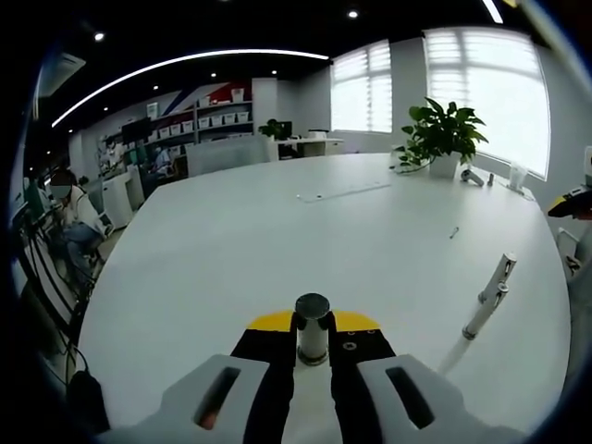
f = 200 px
Q: Which is at less depth: point (x=155, y=150) or the upright metal pin at (x=313, y=333)?
(a) point (x=155, y=150)
(b) the upright metal pin at (x=313, y=333)
A: b
Q: I'd like the distance from the camera to point (x=327, y=134).
(a) 589 cm
(b) 288 cm
(c) 202 cm
(d) 412 cm
A: d
Q: I need the actual distance from point (x=389, y=77) to the upright metal pin at (x=313, y=333), not the on-screen one.
(a) 247 cm
(b) 513 cm
(c) 356 cm
A: c
